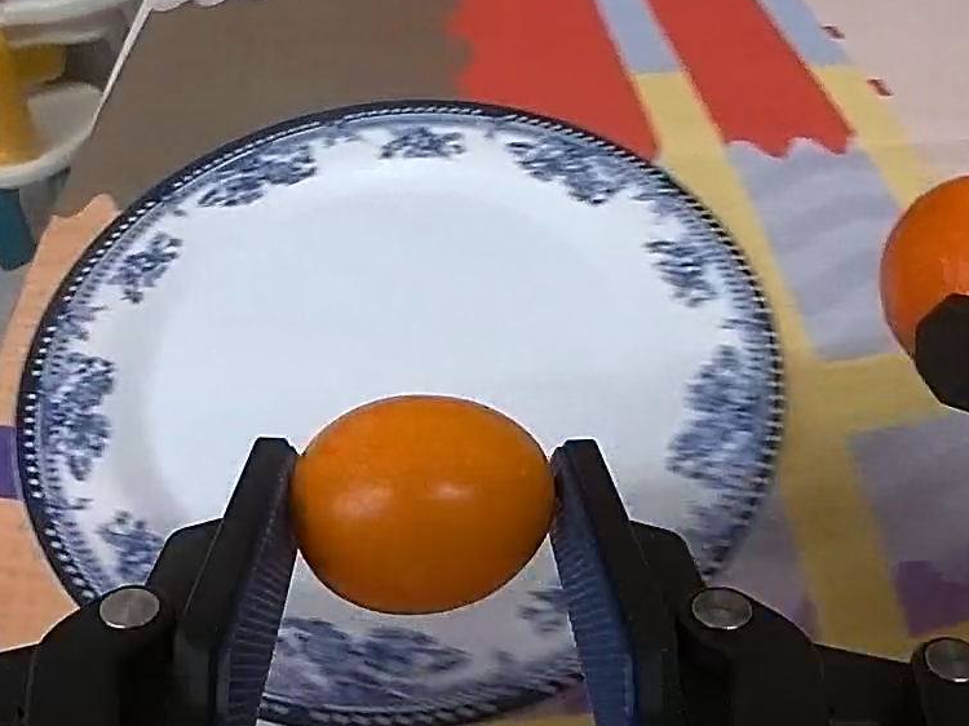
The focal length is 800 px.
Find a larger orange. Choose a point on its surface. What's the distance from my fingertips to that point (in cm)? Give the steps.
Where the fingertips would meet: at (422, 467), depth: about 13.1 cm
Larger orange: at (421, 503), depth: about 9.9 cm
Ahead = object depth - fingertip depth = 9.9 - 13.1 = -3.2 cm
Right of the fingertips: about 0.0 cm
Down from the fingertips: about -0.4 cm
Total distance = sqrt(ahead^2 + right^2 + down^2) = sqrt((-3.2)^2 + 0.0^2 + (-0.4)^2) = 3.2 cm
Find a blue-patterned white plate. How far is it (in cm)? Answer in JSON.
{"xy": [343, 259], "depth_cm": 25.5}
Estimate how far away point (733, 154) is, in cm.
28.2
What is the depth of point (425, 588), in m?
0.100
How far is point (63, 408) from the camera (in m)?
0.210
